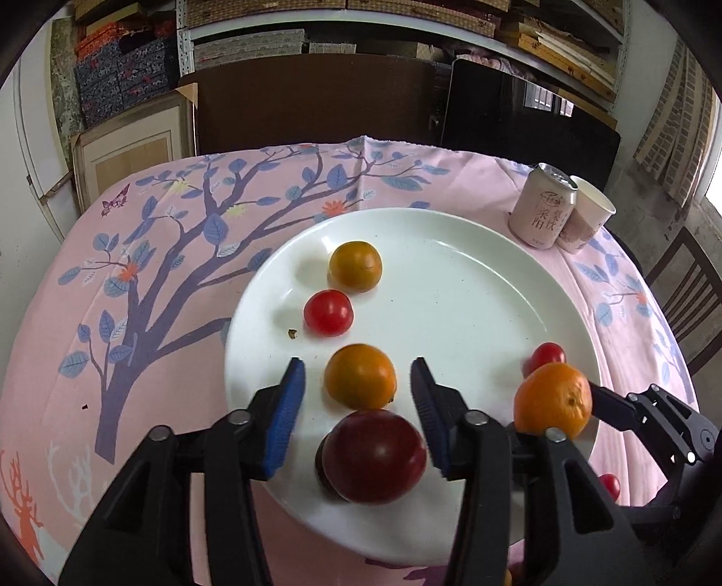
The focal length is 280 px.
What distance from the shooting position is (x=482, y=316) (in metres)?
0.201

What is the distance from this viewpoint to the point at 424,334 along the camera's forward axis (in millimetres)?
188

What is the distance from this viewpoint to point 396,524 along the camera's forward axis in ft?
0.340

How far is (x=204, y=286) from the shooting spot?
203 mm

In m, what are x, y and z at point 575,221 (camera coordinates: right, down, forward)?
(0.260, -0.090, 0.246)

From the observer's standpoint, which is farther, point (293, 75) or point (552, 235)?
point (293, 75)

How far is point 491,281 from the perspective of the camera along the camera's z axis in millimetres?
220

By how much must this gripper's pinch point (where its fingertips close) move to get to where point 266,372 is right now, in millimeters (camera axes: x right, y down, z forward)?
(-53, 9, 22)

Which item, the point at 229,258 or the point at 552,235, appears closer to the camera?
the point at 229,258

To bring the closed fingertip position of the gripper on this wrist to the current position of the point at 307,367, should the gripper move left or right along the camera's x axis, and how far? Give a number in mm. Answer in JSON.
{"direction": "left", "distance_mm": 30}

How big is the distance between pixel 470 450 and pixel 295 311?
144mm

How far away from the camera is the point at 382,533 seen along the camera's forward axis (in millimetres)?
95

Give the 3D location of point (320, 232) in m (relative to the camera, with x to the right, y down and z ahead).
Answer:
(-0.028, -0.048, 0.204)

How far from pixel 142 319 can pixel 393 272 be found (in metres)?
0.212

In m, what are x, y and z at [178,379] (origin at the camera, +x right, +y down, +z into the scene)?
(-0.121, 0.056, 0.154)

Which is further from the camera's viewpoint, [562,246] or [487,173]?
[487,173]

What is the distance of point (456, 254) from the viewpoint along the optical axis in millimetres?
231

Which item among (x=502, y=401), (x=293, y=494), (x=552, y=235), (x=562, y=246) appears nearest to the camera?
(x=293, y=494)

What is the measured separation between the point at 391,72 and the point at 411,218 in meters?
0.819

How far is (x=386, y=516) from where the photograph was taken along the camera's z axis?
107mm

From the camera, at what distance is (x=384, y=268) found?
21.9 centimetres

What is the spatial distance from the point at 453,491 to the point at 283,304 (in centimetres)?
15.8

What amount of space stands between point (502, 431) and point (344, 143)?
446mm

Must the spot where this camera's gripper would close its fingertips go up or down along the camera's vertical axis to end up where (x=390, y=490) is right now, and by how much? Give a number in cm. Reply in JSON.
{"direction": "down", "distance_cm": 3.5}

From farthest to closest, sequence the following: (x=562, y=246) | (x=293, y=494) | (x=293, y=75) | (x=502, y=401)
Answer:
(x=293, y=75), (x=562, y=246), (x=502, y=401), (x=293, y=494)

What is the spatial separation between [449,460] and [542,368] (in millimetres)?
93

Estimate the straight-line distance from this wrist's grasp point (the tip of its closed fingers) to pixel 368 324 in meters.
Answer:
0.061
